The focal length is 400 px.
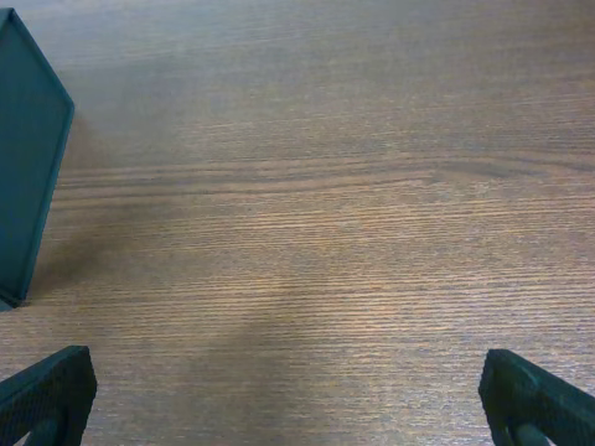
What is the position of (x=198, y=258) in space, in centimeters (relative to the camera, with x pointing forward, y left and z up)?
(23.5, 5.8, -2.1)

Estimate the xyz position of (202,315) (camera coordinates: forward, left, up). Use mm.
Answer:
(214, 51, -49)

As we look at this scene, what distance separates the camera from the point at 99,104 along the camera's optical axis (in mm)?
328

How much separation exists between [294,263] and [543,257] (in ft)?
0.445

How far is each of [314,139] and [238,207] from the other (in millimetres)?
76

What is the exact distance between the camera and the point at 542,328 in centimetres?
19.8

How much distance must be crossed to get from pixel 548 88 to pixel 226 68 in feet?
0.829

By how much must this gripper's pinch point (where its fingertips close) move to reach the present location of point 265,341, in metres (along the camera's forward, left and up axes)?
(0.109, 0.013, -0.026)

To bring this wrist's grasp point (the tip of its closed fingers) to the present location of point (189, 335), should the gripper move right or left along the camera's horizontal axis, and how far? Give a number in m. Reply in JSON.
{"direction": "left", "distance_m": 0.054}

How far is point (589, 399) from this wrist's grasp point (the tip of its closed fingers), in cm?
5.9

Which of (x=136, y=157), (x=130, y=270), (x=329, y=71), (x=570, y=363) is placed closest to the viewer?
(x=570, y=363)

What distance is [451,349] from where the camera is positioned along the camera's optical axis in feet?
0.642

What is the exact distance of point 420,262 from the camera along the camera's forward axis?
0.734 feet

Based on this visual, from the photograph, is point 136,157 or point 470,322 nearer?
point 470,322

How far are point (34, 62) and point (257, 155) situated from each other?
170 millimetres

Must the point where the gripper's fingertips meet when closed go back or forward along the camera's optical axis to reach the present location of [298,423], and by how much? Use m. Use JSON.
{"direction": "forward", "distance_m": 0.087}

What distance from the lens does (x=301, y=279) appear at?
223 mm

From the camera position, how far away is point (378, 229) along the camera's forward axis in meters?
0.238

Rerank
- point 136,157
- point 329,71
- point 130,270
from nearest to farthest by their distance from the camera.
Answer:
point 130,270 < point 136,157 < point 329,71

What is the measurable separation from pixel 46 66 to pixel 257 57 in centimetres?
16.5

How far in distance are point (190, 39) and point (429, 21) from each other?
22.1 cm

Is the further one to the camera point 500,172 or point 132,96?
point 132,96

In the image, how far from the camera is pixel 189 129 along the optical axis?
0.302m

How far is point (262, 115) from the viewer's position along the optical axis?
0.304m

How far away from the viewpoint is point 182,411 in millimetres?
187

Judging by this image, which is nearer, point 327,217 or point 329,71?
point 327,217

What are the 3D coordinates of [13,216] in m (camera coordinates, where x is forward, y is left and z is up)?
(0.235, 0.171, 0.004)
